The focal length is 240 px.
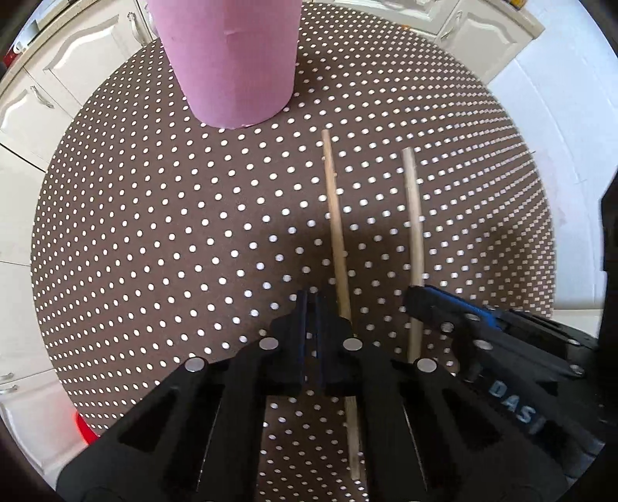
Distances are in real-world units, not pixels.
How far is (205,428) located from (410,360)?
0.131m

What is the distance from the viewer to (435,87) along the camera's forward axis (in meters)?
0.175

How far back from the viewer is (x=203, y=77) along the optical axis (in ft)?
0.296

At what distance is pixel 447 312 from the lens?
95 millimetres

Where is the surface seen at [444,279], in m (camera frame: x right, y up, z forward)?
(0.092, -0.028, 0.144)

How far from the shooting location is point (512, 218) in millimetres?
162

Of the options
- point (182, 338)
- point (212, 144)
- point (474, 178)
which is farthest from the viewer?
point (474, 178)

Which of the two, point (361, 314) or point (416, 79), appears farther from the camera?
point (416, 79)

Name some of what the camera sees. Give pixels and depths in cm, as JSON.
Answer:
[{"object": "pink cup", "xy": [232, 58], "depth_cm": 8.4}]

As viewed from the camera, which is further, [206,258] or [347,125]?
[347,125]

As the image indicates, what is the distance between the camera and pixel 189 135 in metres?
0.138

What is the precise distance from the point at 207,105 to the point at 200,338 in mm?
137

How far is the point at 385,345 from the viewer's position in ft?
0.434

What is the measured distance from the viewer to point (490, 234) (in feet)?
0.510

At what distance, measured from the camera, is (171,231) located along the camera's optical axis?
0.419 feet

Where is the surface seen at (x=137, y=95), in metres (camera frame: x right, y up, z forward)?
(-0.154, 0.128, 0.141)

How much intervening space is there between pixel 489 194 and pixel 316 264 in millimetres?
163

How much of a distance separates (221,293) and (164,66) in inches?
8.38
